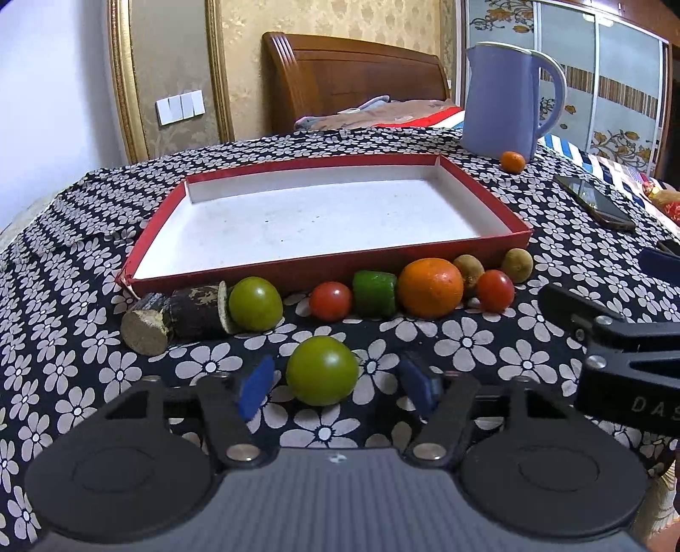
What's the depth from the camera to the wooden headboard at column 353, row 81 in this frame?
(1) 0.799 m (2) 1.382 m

(2) 1.382 m

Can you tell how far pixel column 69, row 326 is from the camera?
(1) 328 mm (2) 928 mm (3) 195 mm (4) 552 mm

(3) 195 mm

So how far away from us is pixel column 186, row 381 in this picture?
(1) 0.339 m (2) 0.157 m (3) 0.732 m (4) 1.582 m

(2) 0.157 m

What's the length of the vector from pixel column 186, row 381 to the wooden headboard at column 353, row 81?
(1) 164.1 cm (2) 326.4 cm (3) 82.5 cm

(1) 164.1 cm

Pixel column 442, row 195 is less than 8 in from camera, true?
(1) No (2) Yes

(1) No

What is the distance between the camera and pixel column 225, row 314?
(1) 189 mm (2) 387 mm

(1) 189 mm

